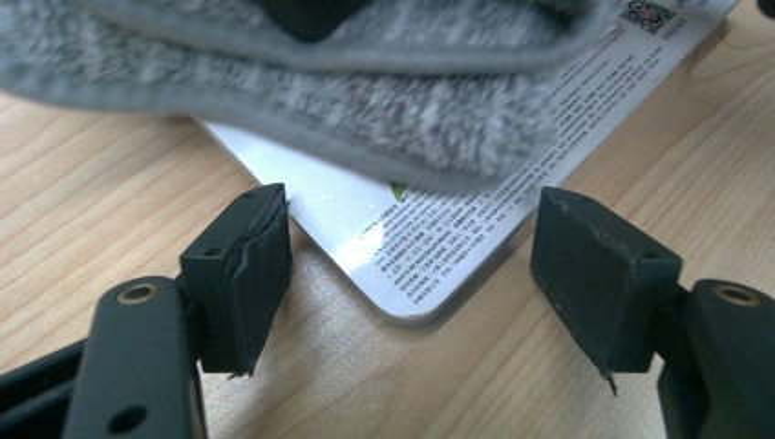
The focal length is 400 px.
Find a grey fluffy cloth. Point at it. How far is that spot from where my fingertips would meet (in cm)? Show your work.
Where the fingertips would meet: at (404, 202), depth ≈ 10.8 cm
Grey fluffy cloth: at (408, 97), depth ≈ 9.7 cm
Ahead = object depth - fingertip depth = 9.7 - 10.8 = -1.1 cm
Right of the fingertips ≈ 0.0 cm
Down from the fingertips ≈ -2.5 cm
Total distance = √(ahead² + right² + down²) = √((-1.1)² + 0.0² + (-2.5)²) = 2.7 cm
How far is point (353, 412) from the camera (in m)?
0.089
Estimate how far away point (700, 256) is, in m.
0.109
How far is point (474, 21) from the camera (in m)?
0.094
